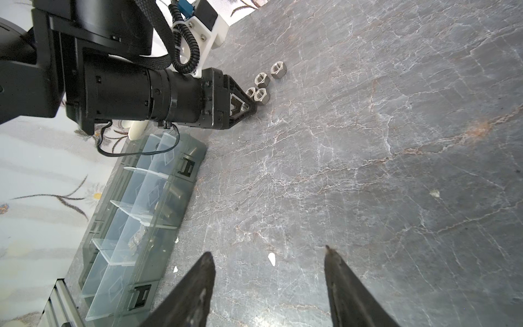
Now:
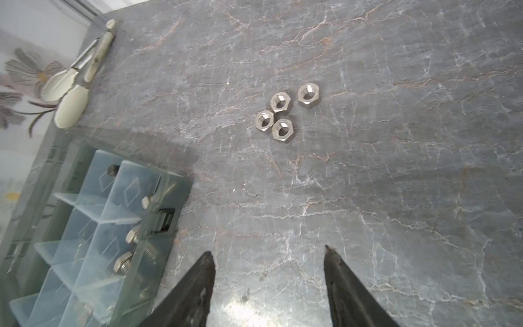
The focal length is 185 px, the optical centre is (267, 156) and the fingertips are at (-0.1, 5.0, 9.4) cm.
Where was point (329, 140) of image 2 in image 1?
[291, 92]
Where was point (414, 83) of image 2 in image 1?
[342, 41]
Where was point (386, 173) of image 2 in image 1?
[326, 99]
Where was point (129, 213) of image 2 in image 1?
[167, 170]
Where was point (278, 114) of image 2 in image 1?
[259, 87]
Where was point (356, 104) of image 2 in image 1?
[307, 66]
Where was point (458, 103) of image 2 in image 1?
[370, 43]
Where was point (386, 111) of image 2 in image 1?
[326, 63]
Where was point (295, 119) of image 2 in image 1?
[271, 88]
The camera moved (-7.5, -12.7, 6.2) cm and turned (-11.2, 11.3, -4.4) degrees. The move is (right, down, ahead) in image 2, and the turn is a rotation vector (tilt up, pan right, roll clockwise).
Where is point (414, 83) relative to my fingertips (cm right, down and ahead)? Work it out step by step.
In image 1: (342, 41)
Lens distortion: small
Corrected for the turn = (342, 41) rotated by (11.2, -11.3, 4.4) degrees = (320, 0)
Disparity in x = 320 - 414 = -94 px
Pixels from centre = 320 - 267 = 53 px
Depth = (focal length * move right - pixels from centre * move ahead) / disparity = (185 * (-7.5) - 53 * 6.2) / (-94) = (-1387.5 - 328.6) / (-94) = -1716.1 / (-94) = 18.3 cm
Right of the camera ~ 14.4 cm
Down from the camera ~ -6.8 cm
From the fingertips = (right, down, depth) - fingertips = (14.4, -6.8, 18.3) - (-0.1, 5.0, 9.4) = (14.5, -11.8, 8.9) cm
Between the fingers? no
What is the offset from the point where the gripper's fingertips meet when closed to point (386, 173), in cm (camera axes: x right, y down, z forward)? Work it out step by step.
In image 1: (326, 99)
Lens distortion: small
Corrected for the turn = (326, 99) rotated by (11.2, -11.3, 4.4) degrees = (296, 64)
Disparity in y = 64 - 173 = -109 px
Pixels from centre = 64 - 156 = -92 px
Depth = (focal length * move down - pixels from centre * move ahead) / disparity = (185 * (-12.7) - (-92) * 6.2) / (-109) = (-2349.5 - (-570.4)) / (-109) = -1779.1 / (-109) = 16.3 cm
Right of the camera = (x - centre x) * depth / focal length = (386 - 267) * 16.3 / 185 = 10.5 cm
Down from the camera = (y - centre y) * depth / focal length = (173 - 156) * 16.3 / 185 = 1.5 cm
From the fingertips = (right, down, depth) - fingertips = (10.5, 1.5, 16.3) - (-0.1, 5.0, 9.4) = (10.6, -3.5, 6.9) cm
Between the fingers? no
